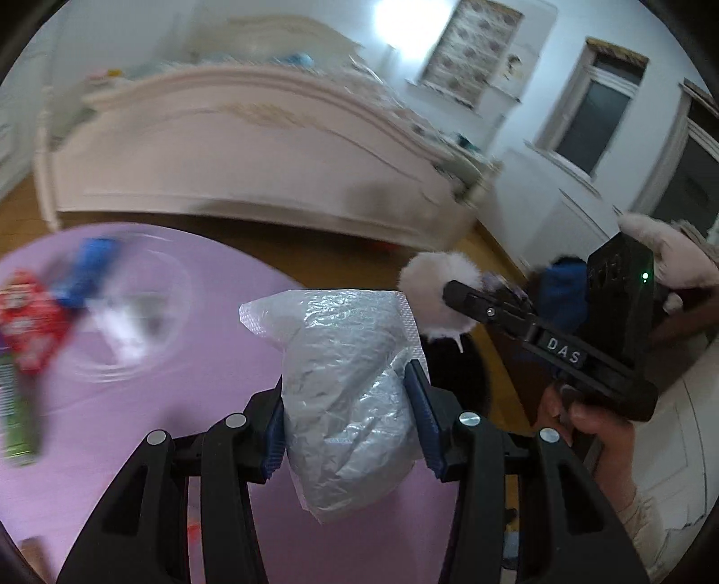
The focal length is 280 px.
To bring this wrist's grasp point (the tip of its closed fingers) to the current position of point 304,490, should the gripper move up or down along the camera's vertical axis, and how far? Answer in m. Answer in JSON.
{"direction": "down", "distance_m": 0.035}

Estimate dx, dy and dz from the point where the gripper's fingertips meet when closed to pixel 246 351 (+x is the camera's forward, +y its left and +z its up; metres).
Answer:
(0.059, 0.078, -0.003)

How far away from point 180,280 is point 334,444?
7.64 inches

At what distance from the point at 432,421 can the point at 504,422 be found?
1145 mm

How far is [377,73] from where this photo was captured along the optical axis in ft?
7.122

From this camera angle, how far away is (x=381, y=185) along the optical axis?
1.012 m

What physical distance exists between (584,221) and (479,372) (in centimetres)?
172.5

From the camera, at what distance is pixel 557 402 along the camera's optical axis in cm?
15.7

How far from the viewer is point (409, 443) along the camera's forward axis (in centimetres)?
9.8

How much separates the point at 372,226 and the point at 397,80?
7.652ft

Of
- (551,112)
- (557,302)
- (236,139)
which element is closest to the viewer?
(236,139)

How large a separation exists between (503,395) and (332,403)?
122.3 cm

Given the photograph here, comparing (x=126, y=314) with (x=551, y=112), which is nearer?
(x=126, y=314)

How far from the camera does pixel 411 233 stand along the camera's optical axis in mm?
1240

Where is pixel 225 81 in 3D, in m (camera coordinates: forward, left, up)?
(0.567, 0.380, 0.651)

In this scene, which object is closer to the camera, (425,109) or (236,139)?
(236,139)

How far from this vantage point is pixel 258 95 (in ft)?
2.097

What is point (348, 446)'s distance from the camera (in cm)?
8.9

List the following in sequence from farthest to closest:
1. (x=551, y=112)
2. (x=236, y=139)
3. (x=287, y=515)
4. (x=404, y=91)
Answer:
(x=404, y=91) → (x=551, y=112) → (x=236, y=139) → (x=287, y=515)

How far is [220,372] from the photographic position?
0.172 meters

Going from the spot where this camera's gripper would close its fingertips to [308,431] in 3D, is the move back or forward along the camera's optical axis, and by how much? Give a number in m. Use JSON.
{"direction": "back", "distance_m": 0.042}

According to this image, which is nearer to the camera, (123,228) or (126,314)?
(126,314)

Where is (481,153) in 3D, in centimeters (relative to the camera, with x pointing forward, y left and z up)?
(221.1, -125.0, 142.1)

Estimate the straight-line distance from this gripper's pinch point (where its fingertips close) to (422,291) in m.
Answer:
0.100

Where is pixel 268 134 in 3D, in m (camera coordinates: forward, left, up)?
(0.758, 0.276, 0.538)

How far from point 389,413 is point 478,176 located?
4.211 ft

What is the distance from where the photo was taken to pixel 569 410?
144 millimetres
